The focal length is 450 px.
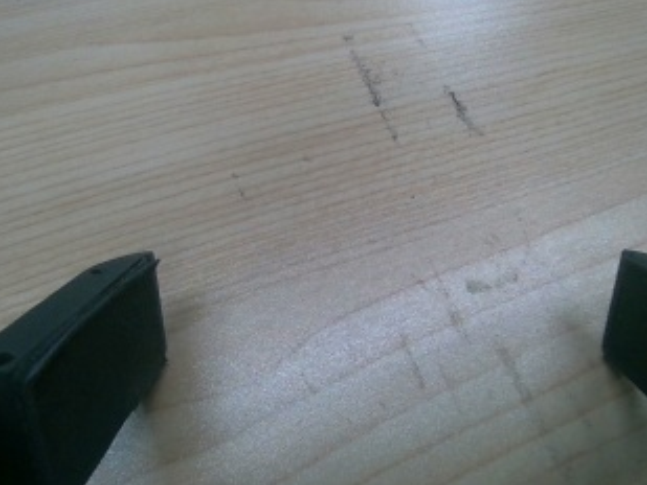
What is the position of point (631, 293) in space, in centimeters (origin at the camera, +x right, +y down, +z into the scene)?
(5.4, 0.9, 7.7)

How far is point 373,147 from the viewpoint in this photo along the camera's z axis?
0.119 metres

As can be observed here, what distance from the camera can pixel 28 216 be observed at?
0.113m

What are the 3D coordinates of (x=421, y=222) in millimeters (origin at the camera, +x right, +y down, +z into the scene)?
(24, -5, 109)

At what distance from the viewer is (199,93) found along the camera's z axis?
0.129m

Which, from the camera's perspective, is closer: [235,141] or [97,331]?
[97,331]

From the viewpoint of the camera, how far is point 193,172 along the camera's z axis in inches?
4.63

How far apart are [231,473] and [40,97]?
115mm

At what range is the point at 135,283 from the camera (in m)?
0.075

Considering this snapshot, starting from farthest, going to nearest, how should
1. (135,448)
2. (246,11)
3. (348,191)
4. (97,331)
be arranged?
(246,11) → (348,191) → (135,448) → (97,331)

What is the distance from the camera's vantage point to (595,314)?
98 mm

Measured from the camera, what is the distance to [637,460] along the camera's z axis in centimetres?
8.6

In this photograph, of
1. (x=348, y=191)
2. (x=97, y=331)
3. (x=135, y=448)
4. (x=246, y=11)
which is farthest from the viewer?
(x=246, y=11)

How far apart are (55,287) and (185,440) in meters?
0.047

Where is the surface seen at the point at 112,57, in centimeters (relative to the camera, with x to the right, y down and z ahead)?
(-6.3, -5.6, 13.6)

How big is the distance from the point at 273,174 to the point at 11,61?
0.298ft

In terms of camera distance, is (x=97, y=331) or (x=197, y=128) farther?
(x=197, y=128)

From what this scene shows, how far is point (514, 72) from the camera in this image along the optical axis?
0.426ft

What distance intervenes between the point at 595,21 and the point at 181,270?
14.4 cm

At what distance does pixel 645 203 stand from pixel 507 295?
45 mm

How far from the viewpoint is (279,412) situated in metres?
0.092

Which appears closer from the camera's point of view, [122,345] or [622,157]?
[122,345]

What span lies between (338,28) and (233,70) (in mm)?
35
